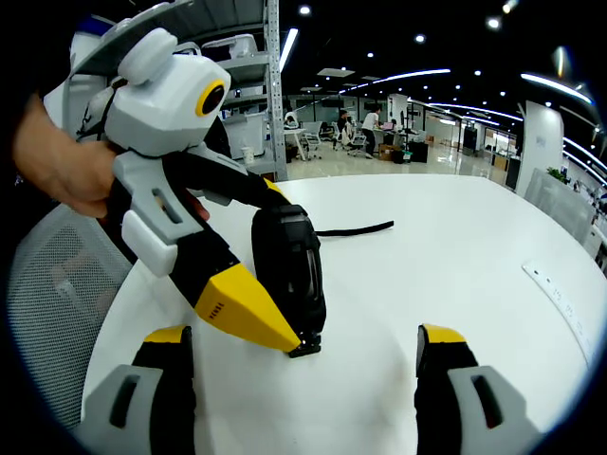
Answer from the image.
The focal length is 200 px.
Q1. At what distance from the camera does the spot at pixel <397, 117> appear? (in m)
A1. 4.811m

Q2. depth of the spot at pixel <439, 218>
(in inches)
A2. 11.8in

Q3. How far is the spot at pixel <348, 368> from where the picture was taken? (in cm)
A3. 11.9cm

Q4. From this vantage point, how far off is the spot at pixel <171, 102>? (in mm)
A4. 68mm

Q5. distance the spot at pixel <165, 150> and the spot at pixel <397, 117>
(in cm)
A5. 648.2cm

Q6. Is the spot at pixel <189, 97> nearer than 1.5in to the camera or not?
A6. No

